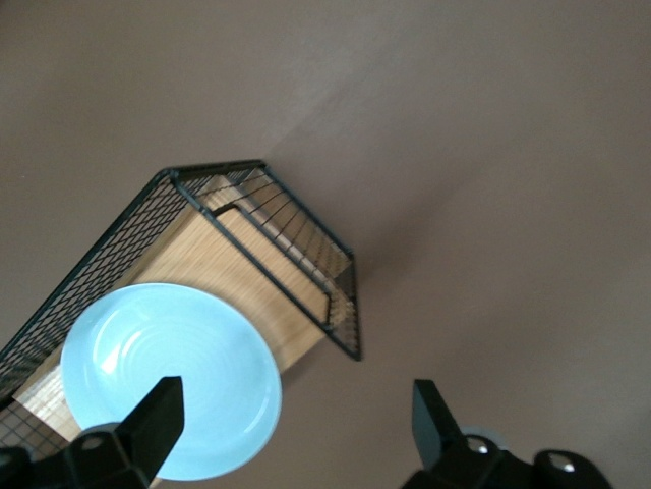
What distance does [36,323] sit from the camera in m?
0.27

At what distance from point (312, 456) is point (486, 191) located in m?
0.42

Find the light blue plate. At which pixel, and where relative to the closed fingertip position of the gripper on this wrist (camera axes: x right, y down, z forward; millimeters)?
[209,357], offset (-86, 30, 156)

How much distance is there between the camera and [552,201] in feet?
1.48

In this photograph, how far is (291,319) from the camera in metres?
0.32

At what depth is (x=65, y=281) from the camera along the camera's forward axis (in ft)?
0.82

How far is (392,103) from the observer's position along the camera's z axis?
434 mm

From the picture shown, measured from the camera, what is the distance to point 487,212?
17.98 inches

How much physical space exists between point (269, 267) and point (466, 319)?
29.3cm

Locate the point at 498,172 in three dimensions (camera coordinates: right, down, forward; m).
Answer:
(0.194, -0.083, 0.445)

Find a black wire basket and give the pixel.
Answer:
[275,219]

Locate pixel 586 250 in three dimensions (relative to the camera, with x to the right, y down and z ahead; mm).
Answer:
(305, 5, 461)

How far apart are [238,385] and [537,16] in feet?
1.53

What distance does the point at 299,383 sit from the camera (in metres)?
0.52

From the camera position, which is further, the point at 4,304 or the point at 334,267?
the point at 4,304

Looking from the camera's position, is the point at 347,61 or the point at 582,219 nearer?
the point at 347,61

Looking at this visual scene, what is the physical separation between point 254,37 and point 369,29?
0.12m

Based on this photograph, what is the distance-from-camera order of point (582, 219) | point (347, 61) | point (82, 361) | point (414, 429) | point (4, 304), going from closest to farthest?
point (414, 429)
point (82, 361)
point (347, 61)
point (582, 219)
point (4, 304)

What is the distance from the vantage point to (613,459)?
0.53 metres
